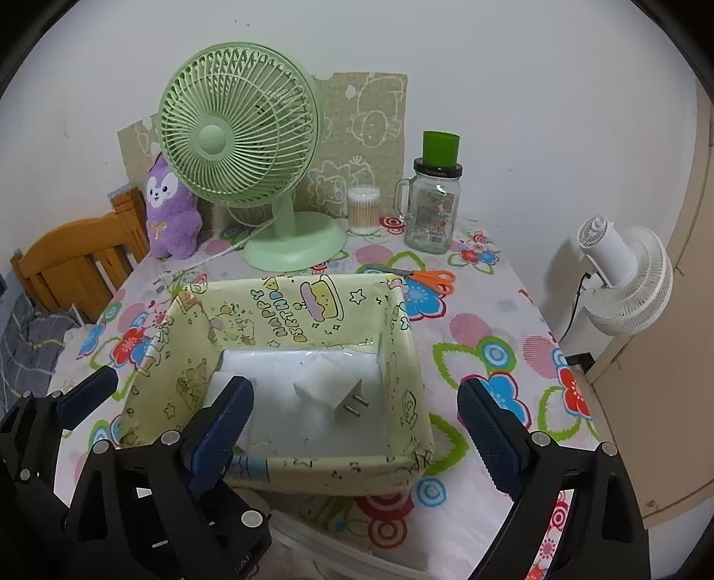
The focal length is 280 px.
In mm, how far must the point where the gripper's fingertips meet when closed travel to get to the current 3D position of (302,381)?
109

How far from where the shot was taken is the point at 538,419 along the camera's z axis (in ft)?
0.701

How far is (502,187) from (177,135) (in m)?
0.577

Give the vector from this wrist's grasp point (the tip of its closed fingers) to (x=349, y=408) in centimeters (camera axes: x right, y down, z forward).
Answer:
(-0.6, 5.2, 9.6)

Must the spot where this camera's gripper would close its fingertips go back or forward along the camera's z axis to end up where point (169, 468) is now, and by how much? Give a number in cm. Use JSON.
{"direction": "back", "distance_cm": 7.6}

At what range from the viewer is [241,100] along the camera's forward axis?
19.6 centimetres

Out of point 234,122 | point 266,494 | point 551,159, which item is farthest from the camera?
point 551,159

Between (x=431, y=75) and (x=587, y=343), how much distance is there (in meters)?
1.248

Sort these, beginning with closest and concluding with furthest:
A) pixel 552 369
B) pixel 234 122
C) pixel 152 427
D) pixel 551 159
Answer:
pixel 152 427 → pixel 234 122 → pixel 552 369 → pixel 551 159

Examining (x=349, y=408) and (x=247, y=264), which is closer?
(x=349, y=408)

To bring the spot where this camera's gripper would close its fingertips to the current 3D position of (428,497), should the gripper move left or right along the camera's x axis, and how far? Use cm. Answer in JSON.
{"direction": "right", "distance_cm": 5.8}

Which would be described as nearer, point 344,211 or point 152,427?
point 152,427

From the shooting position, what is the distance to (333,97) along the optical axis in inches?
14.51

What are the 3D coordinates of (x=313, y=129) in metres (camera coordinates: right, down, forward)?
(-0.043, -0.183, 0.241)

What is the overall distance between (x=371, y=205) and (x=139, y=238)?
52.1cm

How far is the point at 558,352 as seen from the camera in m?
0.271

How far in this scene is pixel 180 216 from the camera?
0.403 metres

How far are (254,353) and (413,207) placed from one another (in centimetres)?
29.6

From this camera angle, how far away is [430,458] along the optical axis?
118 millimetres

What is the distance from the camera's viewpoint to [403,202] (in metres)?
0.498

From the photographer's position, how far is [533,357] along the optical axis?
10.57 inches

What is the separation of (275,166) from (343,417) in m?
0.262

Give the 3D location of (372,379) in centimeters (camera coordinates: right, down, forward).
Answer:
(1.6, 6.9, 25.3)

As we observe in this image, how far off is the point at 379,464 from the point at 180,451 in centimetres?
9.0

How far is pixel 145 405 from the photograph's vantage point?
5.66 inches

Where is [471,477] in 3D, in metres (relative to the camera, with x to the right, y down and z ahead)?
(0.099, 0.145, 0.184)
